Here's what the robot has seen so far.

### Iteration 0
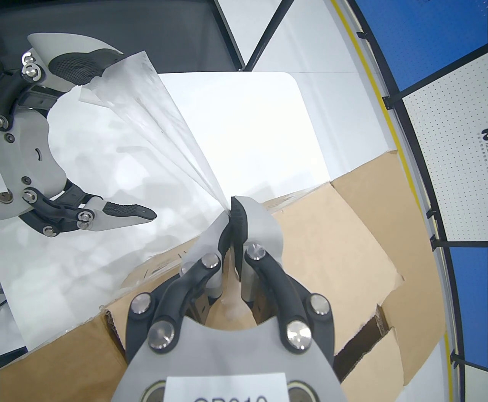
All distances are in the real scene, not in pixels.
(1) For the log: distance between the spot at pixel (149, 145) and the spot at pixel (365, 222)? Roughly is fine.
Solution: 32 centimeters
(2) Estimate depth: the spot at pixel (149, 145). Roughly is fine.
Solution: 29 centimeters

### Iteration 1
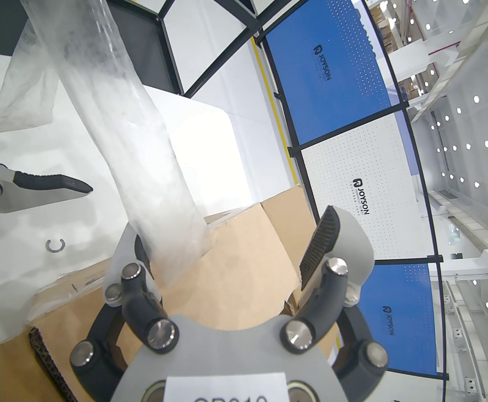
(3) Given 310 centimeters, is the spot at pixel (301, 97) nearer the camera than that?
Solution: yes
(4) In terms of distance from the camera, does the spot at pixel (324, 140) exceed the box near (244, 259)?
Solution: yes
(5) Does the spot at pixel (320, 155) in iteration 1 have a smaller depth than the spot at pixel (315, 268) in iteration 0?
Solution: no

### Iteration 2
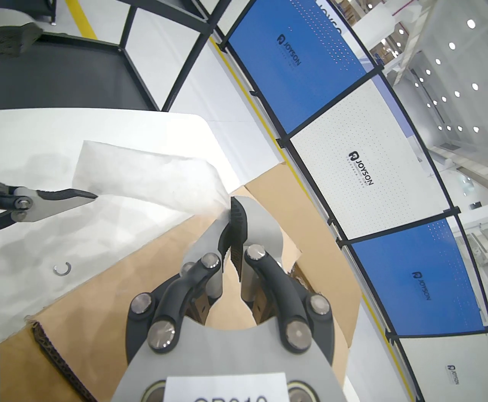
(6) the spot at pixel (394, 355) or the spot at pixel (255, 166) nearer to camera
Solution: the spot at pixel (255, 166)
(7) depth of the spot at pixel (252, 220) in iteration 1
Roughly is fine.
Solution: 23 centimeters
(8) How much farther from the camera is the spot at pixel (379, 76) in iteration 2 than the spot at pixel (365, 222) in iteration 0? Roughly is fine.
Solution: 133 centimeters
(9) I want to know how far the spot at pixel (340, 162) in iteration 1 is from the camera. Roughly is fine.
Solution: 199 centimeters
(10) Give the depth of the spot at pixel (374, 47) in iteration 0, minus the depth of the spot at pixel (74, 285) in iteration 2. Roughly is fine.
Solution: 136 centimeters
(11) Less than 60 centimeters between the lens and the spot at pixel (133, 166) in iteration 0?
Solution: yes
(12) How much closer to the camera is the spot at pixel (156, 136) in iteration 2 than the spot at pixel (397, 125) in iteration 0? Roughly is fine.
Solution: 129 centimeters
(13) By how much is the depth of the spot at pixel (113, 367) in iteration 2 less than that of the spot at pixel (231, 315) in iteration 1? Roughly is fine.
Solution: 6 centimeters
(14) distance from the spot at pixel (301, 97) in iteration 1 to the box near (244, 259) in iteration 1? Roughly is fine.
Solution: 240 centimeters
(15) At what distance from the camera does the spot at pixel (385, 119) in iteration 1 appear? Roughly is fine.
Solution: 164 centimeters
